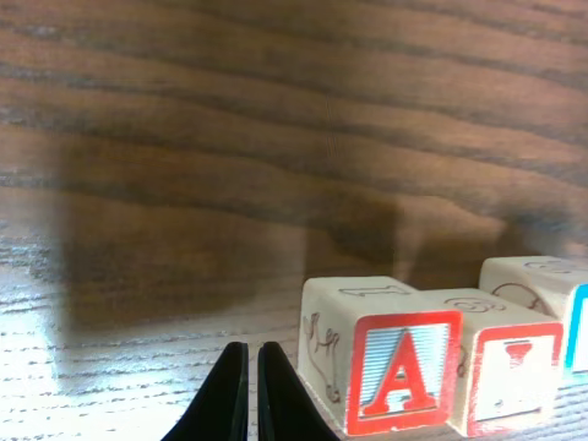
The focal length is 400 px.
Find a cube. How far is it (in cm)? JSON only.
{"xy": [379, 337], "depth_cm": 9.0}
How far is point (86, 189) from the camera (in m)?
0.097
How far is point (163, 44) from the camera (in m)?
0.097
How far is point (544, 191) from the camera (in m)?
0.136
